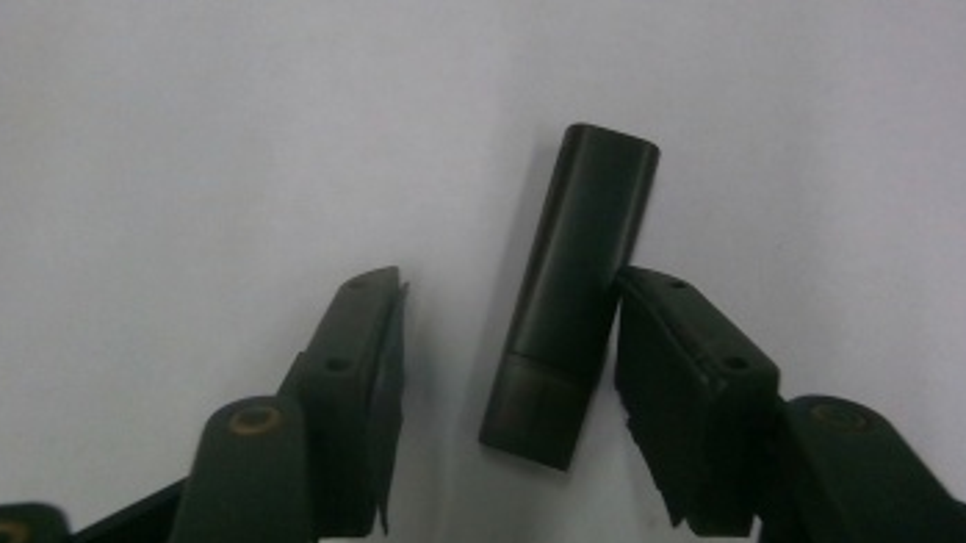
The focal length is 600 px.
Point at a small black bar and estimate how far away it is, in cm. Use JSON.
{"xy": [571, 292], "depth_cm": 10.7}
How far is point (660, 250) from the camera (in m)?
0.120
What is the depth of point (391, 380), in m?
0.085
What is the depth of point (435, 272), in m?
0.117
